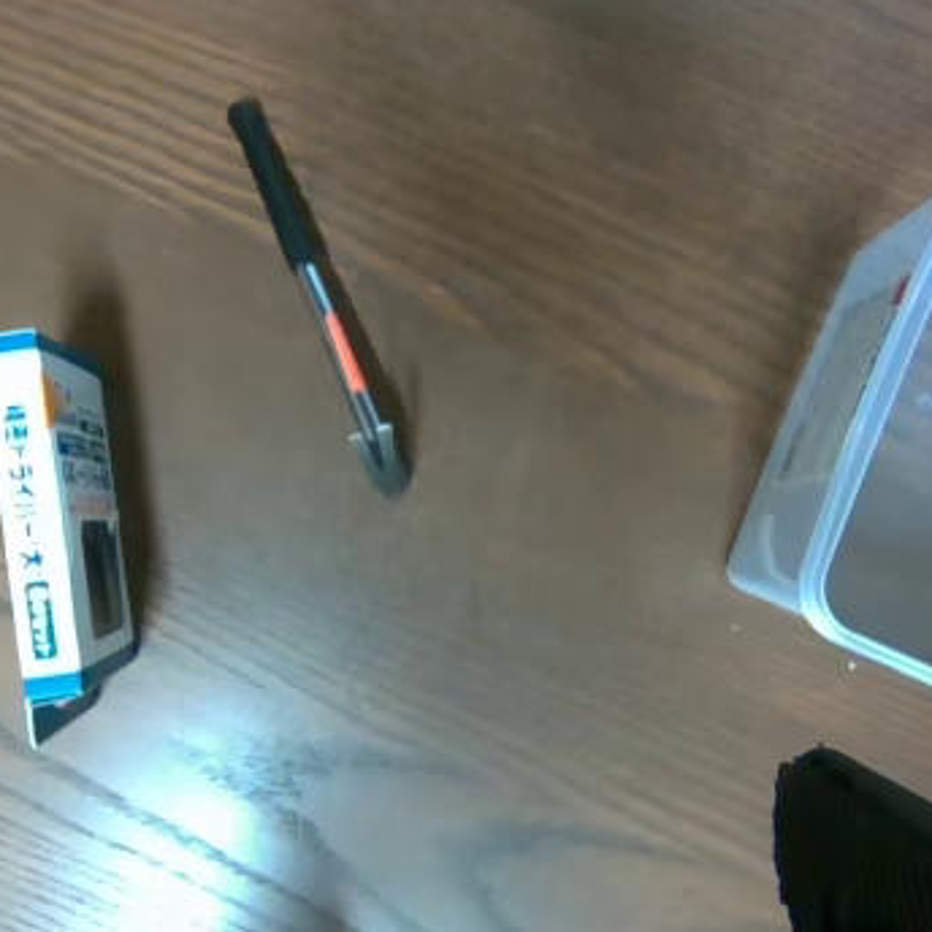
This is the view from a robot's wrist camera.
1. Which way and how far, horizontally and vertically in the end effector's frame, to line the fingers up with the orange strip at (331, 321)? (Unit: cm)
0.4 centimeters left and 3.1 centimeters down.
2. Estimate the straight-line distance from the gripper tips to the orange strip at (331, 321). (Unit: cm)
29.9 centimeters.
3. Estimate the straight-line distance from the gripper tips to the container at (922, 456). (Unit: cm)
38.2 centimeters.
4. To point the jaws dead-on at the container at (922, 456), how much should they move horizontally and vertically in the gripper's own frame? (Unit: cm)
25.2 centimeters right and 8.4 centimeters down.
